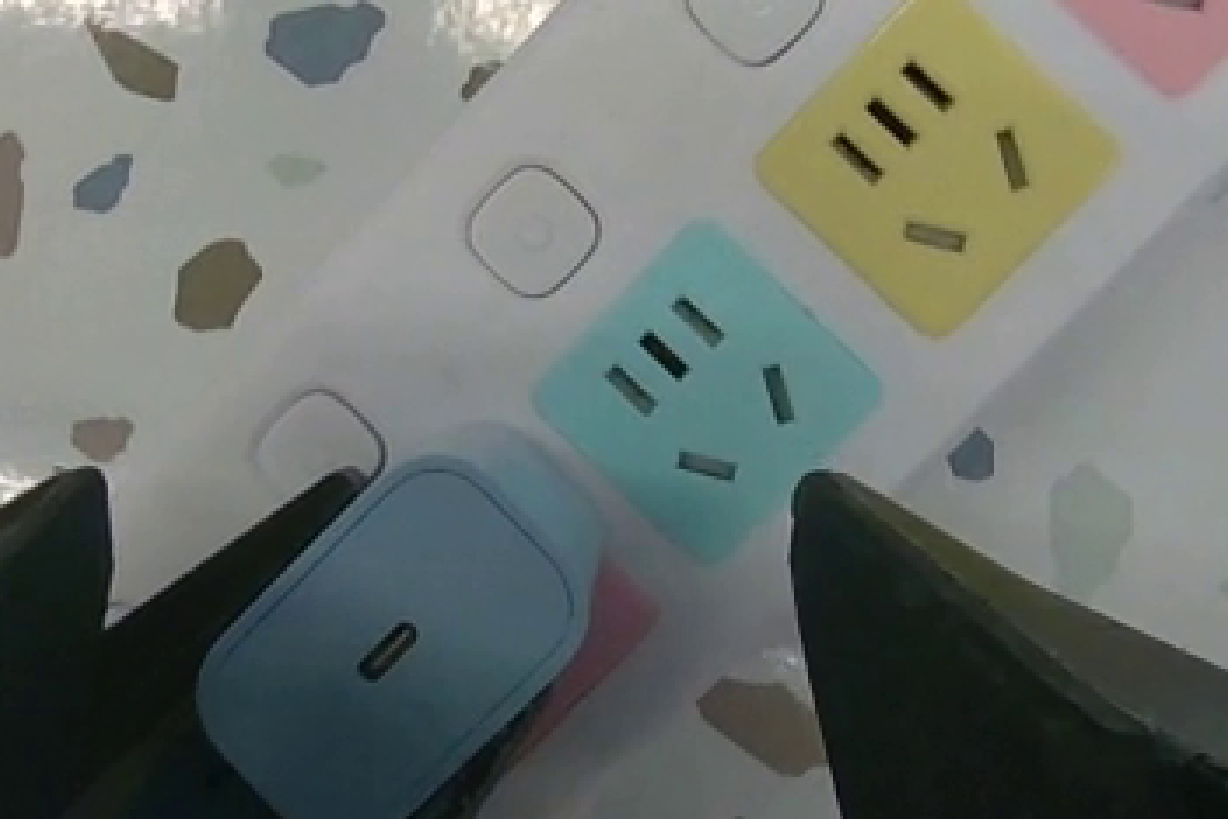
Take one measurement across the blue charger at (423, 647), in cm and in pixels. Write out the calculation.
Actual size ≈ 2.9 cm
Opposite edges: (316, 540), (502, 726)
Apparent size = sqrt((502 - 316)^2 + (726 - 540)^2) = 263 px
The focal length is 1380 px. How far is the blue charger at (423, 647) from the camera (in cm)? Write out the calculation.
Distance from the camera = focal length * actual size / apparent size = 1380 * 2.9 / 263 = 15.2 cm
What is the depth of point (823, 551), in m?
0.14
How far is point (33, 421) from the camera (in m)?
0.22
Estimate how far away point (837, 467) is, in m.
0.18
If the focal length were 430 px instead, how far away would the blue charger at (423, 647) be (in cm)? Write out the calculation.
Distance from the camera = focal length * actual size / apparent size = 430 * 2.9 / 263 = 4.7 cm
